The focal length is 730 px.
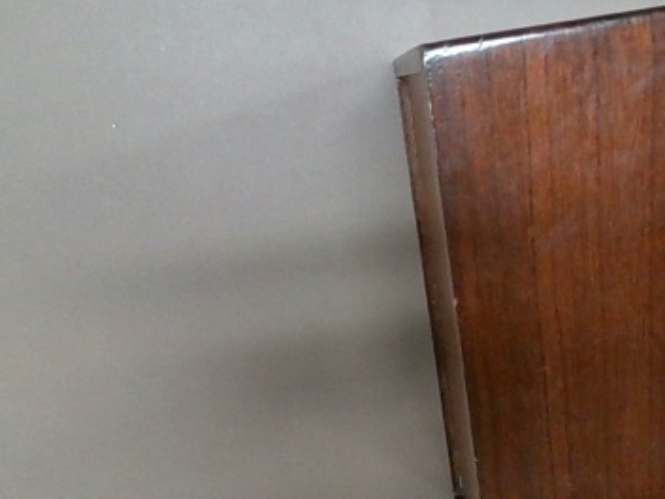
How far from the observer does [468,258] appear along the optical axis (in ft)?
1.06

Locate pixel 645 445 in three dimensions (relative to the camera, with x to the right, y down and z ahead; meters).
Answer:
(0.149, 0.093, 0.343)

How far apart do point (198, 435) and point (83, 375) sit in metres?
0.10

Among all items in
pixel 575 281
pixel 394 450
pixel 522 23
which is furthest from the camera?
pixel 394 450

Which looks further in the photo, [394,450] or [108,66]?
[394,450]

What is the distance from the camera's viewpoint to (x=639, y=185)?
316 mm

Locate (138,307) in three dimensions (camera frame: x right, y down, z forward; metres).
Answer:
(-0.145, 0.044, 0.548)

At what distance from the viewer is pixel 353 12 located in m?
0.50

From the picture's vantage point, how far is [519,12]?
500mm

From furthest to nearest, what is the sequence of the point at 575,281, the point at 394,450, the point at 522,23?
the point at 394,450, the point at 522,23, the point at 575,281

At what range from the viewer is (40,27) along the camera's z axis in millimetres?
506

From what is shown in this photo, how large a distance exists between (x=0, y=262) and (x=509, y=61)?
408mm

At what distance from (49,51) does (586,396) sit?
16.29 inches

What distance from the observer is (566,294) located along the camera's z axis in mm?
327

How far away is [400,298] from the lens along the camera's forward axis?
544 millimetres

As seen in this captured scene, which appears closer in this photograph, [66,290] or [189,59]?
[189,59]

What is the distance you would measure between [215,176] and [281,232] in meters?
0.06

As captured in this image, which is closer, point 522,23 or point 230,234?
point 522,23

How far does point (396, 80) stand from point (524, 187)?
0.710 feet

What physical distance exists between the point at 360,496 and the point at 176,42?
371 mm

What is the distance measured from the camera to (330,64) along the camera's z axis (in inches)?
20.05

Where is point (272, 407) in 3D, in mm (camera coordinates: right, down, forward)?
(-46, 123, 563)

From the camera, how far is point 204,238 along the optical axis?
536 mm
